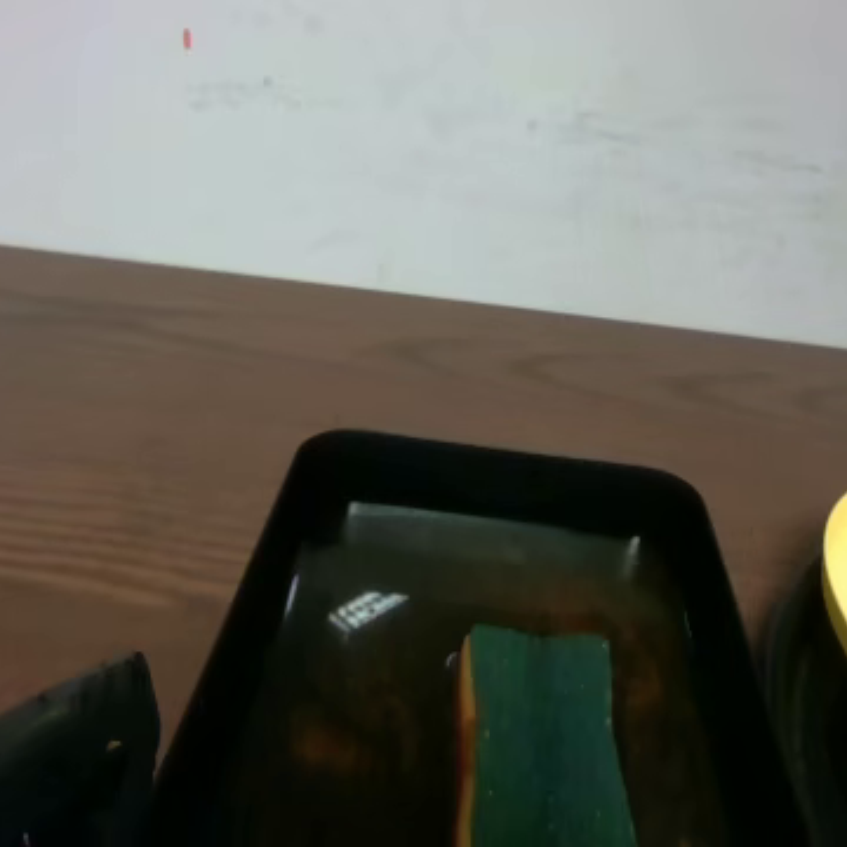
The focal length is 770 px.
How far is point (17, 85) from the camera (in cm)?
52.1
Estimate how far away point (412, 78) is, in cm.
50.7
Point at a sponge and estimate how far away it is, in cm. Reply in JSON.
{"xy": [544, 742], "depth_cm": 24.2}
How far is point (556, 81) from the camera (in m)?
0.506
